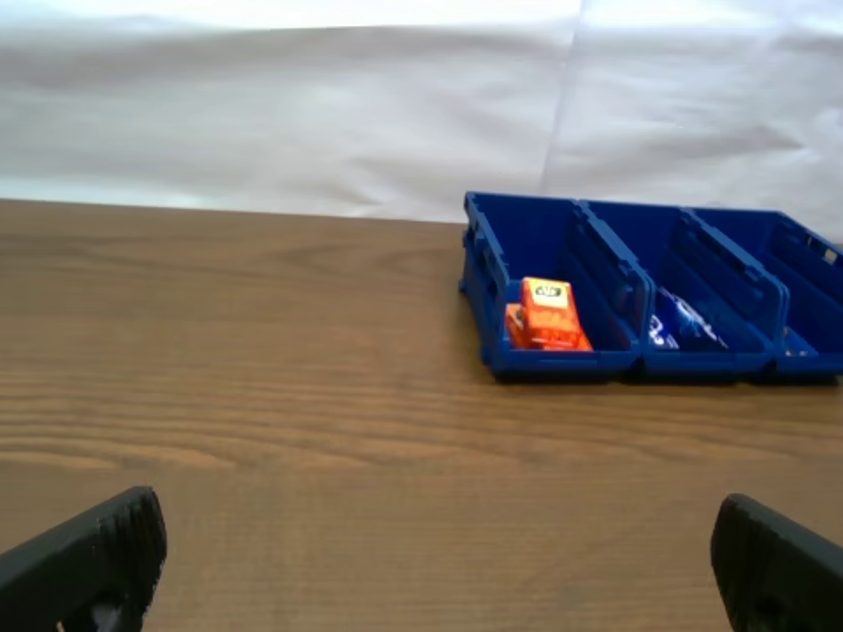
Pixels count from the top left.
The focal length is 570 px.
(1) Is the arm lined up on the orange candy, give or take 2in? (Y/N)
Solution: N
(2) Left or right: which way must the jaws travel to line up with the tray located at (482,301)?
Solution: Right
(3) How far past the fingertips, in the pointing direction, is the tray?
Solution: Approx. 12.5in
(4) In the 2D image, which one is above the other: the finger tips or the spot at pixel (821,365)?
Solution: The spot at pixel (821,365)
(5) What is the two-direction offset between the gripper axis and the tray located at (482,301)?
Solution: 0.8in right; 4.1in down
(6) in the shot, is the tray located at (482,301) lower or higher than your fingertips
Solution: Higher
